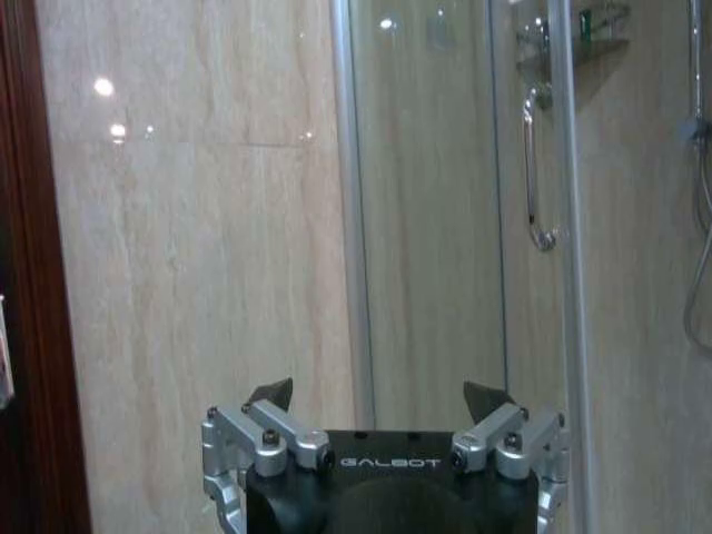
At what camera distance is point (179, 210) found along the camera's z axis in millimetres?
643

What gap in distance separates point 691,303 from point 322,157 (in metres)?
1.016

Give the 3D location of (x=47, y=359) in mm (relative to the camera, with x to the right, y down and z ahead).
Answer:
(-471, 102, 542)

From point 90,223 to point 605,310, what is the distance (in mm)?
1335

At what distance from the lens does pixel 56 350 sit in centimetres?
54.5

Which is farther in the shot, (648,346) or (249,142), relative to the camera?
(648,346)

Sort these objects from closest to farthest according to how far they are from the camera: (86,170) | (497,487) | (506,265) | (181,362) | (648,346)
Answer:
(497,487)
(506,265)
(86,170)
(181,362)
(648,346)

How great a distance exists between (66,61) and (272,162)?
333 mm

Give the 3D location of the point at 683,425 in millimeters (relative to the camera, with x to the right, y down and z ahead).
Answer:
(887, 324, 1002)

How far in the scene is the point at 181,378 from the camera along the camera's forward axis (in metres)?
0.651

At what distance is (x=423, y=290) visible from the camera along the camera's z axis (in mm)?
664

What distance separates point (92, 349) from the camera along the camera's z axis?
1.919ft

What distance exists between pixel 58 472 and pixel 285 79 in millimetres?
632

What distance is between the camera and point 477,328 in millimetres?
557

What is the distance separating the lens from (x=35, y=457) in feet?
1.792

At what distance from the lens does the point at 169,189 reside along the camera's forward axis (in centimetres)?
63.4

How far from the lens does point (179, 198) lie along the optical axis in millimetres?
643

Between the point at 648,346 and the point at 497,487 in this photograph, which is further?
the point at 648,346

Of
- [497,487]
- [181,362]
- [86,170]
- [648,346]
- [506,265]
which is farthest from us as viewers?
[648,346]

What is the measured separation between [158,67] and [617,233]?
1237 millimetres

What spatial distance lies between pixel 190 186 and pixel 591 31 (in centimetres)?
112.5

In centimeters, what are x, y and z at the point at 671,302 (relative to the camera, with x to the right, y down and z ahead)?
(85.8, 6.9, 100.6)
